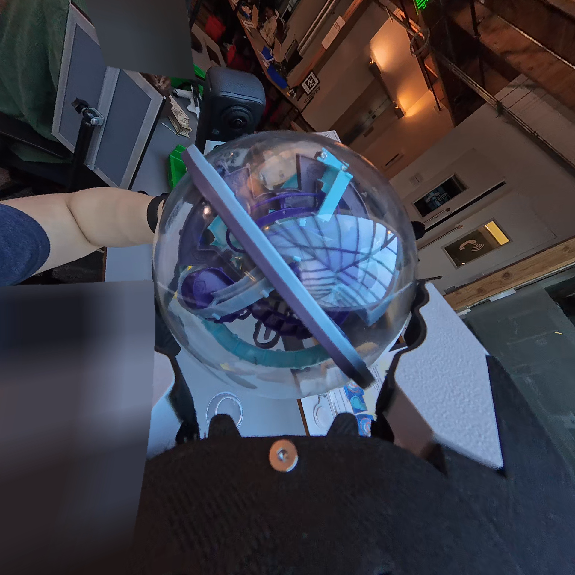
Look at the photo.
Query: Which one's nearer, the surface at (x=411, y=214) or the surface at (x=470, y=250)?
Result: The closer one is the surface at (x=470, y=250).
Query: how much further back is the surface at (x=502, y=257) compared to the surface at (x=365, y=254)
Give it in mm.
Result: 3738 mm, approximately.
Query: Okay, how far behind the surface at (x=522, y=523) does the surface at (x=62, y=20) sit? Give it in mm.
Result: Approximately 529 mm.
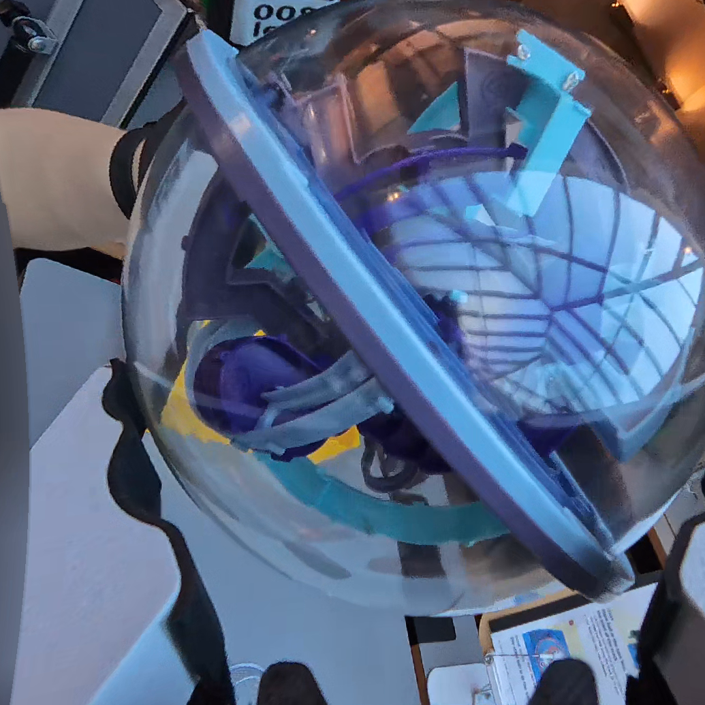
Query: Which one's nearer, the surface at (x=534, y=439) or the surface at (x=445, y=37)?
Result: The closer one is the surface at (x=534, y=439).
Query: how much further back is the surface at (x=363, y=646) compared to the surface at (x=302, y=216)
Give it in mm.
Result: 700 mm, approximately.
